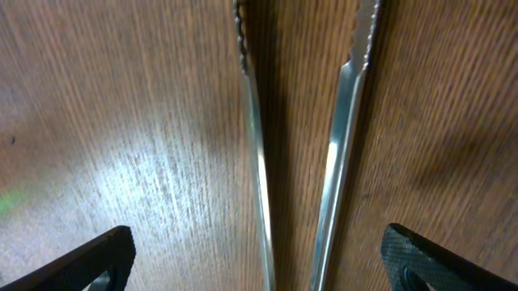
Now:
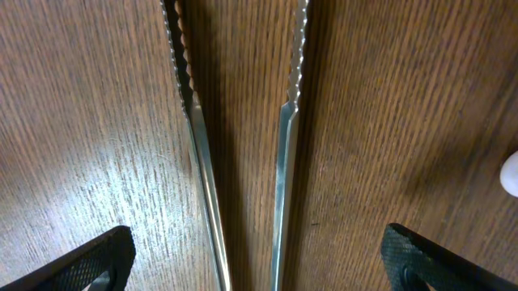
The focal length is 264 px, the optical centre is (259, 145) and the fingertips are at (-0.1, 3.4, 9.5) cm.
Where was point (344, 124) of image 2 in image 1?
[409, 85]
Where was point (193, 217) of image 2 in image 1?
[239, 187]
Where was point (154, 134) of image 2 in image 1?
[203, 99]
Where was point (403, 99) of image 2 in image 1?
[482, 55]
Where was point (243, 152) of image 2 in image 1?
[295, 117]
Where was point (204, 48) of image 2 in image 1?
[261, 2]
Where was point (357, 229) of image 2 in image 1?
[411, 201]
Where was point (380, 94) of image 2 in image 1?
[456, 50]
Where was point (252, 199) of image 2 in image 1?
[301, 168]
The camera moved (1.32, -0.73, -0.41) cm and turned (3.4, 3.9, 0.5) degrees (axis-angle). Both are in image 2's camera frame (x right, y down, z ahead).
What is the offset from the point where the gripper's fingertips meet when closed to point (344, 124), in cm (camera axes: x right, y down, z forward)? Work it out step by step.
Match in image 1: (409, 85)
Lens distortion: small
Without the rotation = (409, 85) rotated by (-3.4, -3.9, -0.5) degrees = (384, 102)
Parallax in x = 384 - 344 = 40 px
Pixels from centre = 384 - 259 = 125 px
Depth = (focal length × move right - pixels from centre × move ahead) / parallax = (264 × 1.32 - 125 × (-0.41)) / 40 = (348.48 - (-51.25)) / 40 = 399.73 / 40 = 10.0 cm
Right of the camera = (x - centre x) × depth / focal length = (344 - 259) × 10.0 / 264 = 3.2 cm
Down from the camera = (y - centre y) × depth / focal length = (124 - 145) × 10.0 / 264 = -0.8 cm
Offset = (right, down, depth) - fingertips = (3.2, -0.8, 10.0) - (-0.1, 3.4, 9.5) = (3.3, -4.2, 0.5) cm
Between the fingers? no
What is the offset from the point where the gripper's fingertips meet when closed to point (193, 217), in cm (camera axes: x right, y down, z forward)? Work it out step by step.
Match in image 1: (239, 187)
Lens distortion: small
Without the rotation = (239, 187) rotated by (-3.4, -3.9, -0.5) degrees = (221, 204)
Parallax in x = 221 - 193 = 28 px
Pixels from centre = 221 - 259 = -38 px
Depth = (focal length × move right - pixels from centre × move ahead) / parallax = (264 × 1.32 - (-38) × (-0.41)) / 28 = (348.48 - 15.58) / 28 = 332.9 / 28 = 11.9 cm
Right of the camera = (x - centre x) × depth / focal length = (193 - 259) × 11.9 / 264 = -3.0 cm
Down from the camera = (y - centre y) × depth / focal length = (217 - 145) × 11.9 / 264 = 3.2 cm
Offset = (right, down, depth) - fingertips = (-3.0, 3.2, 11.9) - (-0.1, 3.4, 9.5) = (-2.9, -0.2, 2.4) cm
Between the fingers? no
